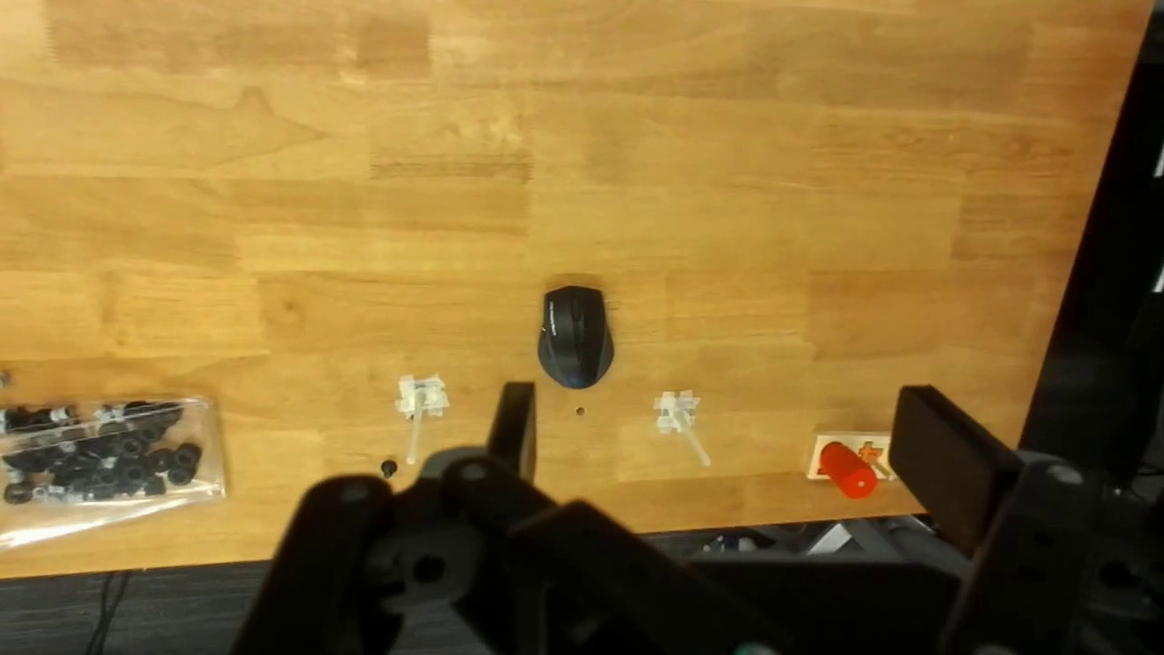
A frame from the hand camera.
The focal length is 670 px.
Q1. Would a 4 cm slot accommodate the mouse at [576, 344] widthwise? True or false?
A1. False

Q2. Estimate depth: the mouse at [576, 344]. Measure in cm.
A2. About 60.1 cm

